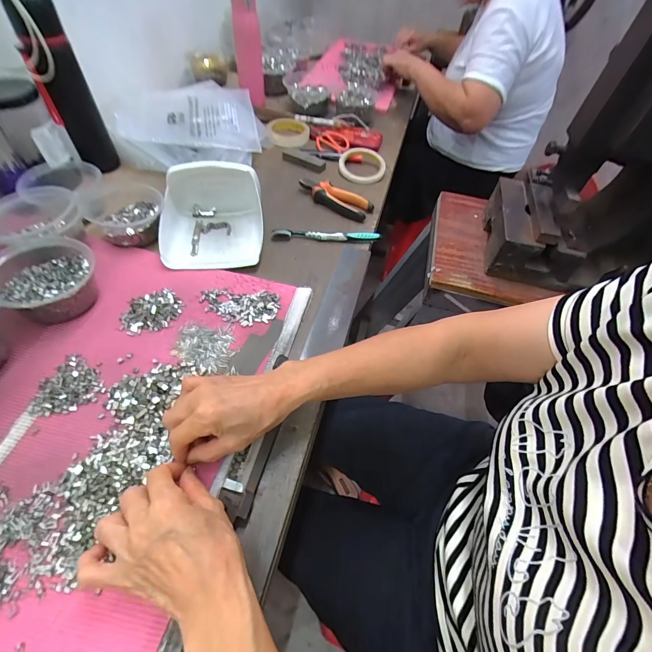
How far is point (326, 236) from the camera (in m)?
0.574
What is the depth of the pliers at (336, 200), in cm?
64.1
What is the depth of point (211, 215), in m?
0.487
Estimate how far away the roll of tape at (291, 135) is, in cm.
79.1
